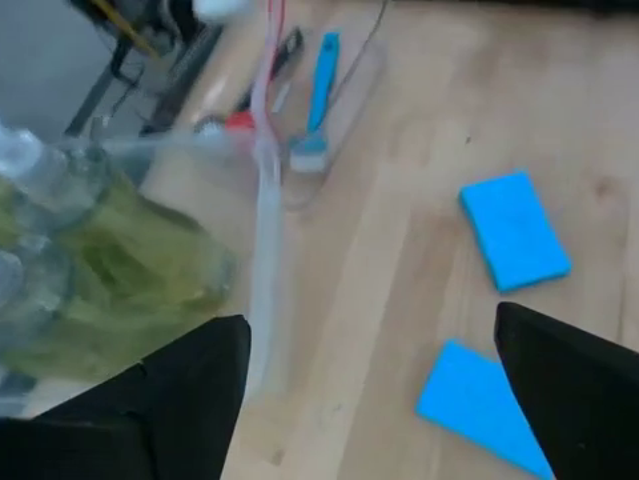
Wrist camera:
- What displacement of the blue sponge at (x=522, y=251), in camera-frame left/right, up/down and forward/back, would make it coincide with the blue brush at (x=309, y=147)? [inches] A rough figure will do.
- 7 in to the left, 4 in up and 2 in forward
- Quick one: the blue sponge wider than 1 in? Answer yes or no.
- yes
